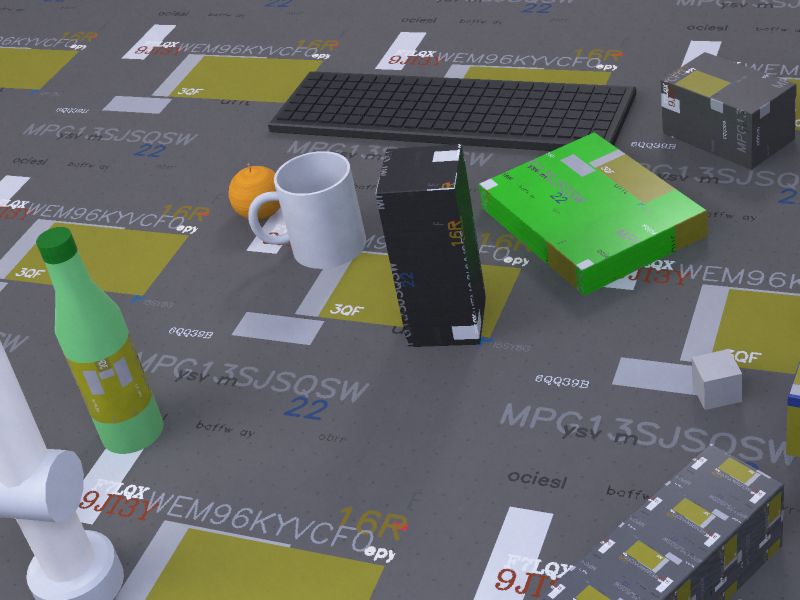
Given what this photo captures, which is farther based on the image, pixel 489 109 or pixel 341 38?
pixel 341 38

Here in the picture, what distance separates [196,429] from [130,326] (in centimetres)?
19.2

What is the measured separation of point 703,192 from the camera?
1.39 metres

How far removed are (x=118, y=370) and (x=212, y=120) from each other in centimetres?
59.5

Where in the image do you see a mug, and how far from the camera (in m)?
[316, 215], 1.346 m

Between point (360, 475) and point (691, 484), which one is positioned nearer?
point (691, 484)

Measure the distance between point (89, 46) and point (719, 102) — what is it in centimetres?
96.3

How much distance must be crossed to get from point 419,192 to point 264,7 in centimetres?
86.2

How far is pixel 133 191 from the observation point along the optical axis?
157.4cm

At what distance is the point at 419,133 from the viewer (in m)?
1.54

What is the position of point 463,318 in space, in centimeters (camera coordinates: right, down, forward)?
(6.0, 1.8, 123.5)

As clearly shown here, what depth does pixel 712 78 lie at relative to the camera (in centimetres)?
142.4

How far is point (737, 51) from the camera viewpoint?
5.243 feet

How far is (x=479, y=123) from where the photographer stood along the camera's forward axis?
1.53 meters

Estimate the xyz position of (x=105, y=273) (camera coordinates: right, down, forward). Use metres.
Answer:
(-0.328, -0.030, 1.449)

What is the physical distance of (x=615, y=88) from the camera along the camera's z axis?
1545 millimetres

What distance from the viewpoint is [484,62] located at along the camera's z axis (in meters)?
1.68

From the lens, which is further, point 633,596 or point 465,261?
point 465,261
